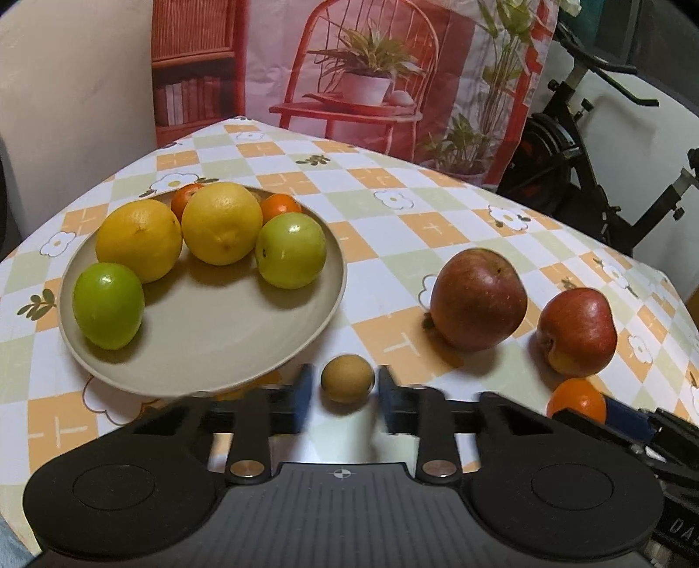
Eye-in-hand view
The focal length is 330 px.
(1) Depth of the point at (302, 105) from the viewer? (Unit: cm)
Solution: Approximately 71.6 cm.
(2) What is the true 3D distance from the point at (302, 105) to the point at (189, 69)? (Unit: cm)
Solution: Approximately 30.0 cm.
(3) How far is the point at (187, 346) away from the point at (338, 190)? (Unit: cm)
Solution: Approximately 23.4 cm.
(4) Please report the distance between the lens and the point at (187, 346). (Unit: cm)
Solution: Approximately 17.1 cm.
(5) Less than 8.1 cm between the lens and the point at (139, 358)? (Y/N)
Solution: N.
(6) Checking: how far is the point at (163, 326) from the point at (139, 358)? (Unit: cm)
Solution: Approximately 2.7 cm.
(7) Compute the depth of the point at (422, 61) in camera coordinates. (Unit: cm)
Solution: Approximately 72.2 cm.
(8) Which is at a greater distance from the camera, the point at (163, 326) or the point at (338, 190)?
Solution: The point at (338, 190).
